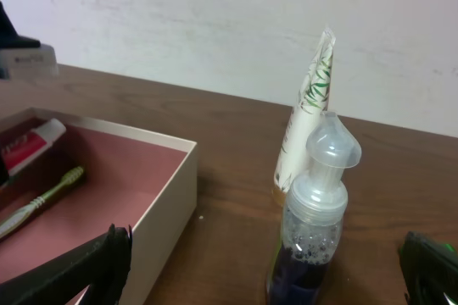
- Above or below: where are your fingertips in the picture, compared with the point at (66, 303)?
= above
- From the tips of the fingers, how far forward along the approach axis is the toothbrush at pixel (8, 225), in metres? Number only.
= 0.128
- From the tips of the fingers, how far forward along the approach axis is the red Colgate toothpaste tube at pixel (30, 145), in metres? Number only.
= 0.152
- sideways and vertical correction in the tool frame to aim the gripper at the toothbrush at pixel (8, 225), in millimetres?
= left: 239, down: 97
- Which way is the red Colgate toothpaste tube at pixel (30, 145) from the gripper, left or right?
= left
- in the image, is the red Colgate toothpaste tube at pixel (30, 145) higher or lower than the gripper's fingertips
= higher
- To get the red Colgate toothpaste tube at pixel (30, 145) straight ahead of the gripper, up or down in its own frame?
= down
